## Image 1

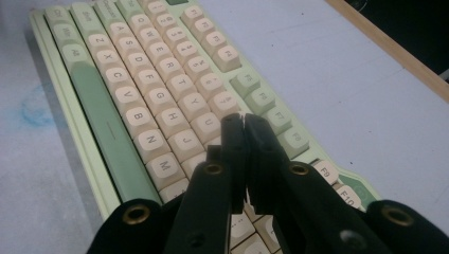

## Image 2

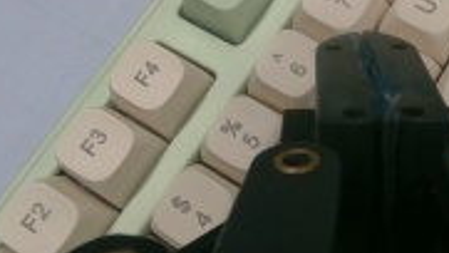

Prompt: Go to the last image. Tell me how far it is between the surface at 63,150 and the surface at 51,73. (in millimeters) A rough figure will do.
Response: Around 72mm

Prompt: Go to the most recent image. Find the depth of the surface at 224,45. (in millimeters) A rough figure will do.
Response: Around 134mm

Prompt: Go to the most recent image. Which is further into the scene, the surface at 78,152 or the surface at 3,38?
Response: The surface at 3,38

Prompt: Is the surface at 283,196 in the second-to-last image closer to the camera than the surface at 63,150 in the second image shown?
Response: Yes

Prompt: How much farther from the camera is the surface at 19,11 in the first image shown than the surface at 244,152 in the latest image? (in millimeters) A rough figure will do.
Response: 93mm

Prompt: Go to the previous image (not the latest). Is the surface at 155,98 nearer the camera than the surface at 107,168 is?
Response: No

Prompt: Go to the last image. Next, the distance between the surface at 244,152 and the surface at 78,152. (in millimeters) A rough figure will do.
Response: Around 36mm

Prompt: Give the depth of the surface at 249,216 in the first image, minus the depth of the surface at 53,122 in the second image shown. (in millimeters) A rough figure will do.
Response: -55mm

